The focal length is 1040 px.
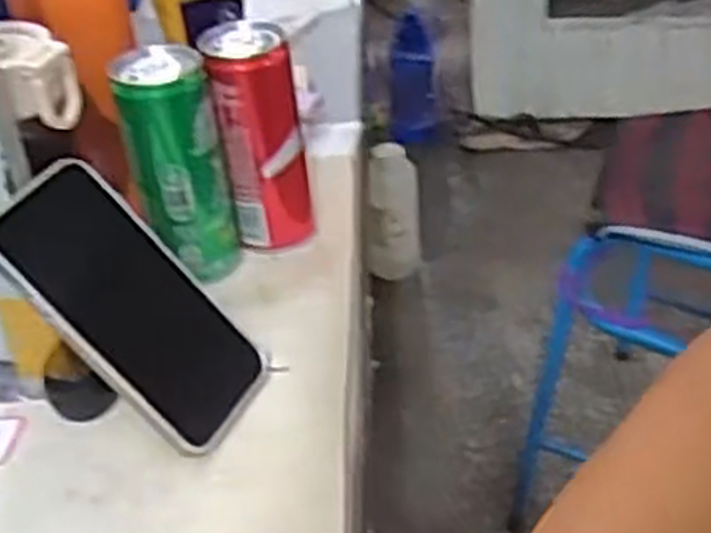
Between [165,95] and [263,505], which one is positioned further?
[165,95]

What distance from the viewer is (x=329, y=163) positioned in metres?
0.782

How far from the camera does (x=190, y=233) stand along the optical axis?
2.151 ft

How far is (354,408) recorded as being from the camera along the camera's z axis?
0.586 metres

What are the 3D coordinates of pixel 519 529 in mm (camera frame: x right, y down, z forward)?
(216, 347, 1371)

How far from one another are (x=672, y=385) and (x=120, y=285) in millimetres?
299

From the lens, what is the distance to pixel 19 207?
1.791ft

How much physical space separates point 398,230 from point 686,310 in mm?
496

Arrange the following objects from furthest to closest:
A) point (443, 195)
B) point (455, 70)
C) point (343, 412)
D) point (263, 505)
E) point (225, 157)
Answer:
point (455, 70) > point (443, 195) > point (225, 157) > point (343, 412) > point (263, 505)

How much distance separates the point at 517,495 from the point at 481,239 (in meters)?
0.598

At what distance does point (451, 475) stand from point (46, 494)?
3.306 feet

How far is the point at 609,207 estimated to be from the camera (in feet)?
3.637

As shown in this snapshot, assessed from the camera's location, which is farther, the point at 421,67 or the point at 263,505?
the point at 421,67

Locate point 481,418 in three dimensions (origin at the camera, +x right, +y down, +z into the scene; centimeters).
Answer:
(19.0, 22.9, 156.6)

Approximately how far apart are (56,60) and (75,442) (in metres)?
0.204

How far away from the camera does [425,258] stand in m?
1.822

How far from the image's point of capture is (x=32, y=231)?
1.789 feet

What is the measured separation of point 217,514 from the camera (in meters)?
0.525

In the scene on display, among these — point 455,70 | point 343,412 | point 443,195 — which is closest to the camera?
point 343,412

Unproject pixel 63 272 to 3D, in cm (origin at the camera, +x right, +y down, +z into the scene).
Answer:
(-14.9, 0.3, 54.7)

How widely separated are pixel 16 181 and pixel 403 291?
1.227 m

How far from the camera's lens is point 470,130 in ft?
7.034

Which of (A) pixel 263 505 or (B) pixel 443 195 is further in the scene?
(B) pixel 443 195
